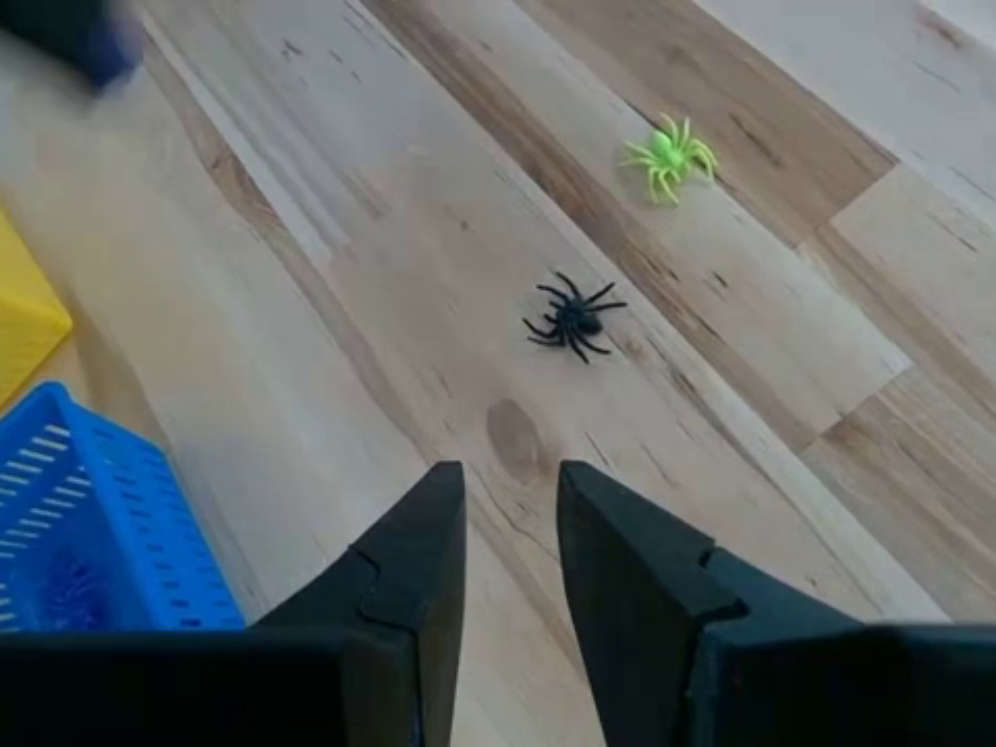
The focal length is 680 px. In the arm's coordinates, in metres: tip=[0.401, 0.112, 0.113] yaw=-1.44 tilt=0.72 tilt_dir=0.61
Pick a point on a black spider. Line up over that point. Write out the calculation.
Black spider: at (571, 318)
Going straight down, the gripper lands at: (626, 522)
Offset right in the image ≈ -0.014 m
Offset up in the image ≈ 0.070 m
Image right, in the arm's axes = (cos(yaw), sin(yaw)) = (cos(-1.44), sin(-1.44)) = (0.130, -0.991)
Image up, in the arm's axes = (-sin(yaw), cos(yaw)) = (0.991, 0.130)
Move = offset right · image right + offset up · image up = -0.014 · (0.130, -0.991) + 0.070 · (0.991, 0.130) = (0.068, 0.023) m
New position = tip + move = (0.401, 0.112) + (0.068, 0.023) = (0.469, 0.135) m
Length of the move = √(0.068² + 0.023²) = 0.072 m
Lined up before the move (within 0.02 m)? 0.072 ≥ 0.02, so no
